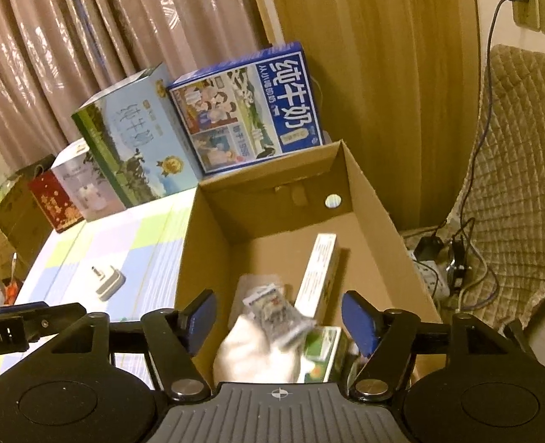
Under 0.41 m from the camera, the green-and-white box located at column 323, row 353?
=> Yes.
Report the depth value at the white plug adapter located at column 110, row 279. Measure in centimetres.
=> That's 49.8 cm.
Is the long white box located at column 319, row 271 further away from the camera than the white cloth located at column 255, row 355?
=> Yes.
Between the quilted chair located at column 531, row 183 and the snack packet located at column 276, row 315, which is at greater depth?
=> The quilted chair is further.
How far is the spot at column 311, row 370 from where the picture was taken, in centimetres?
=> Close to 28.5 cm.
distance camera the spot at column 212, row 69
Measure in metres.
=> Approximately 0.564 m.
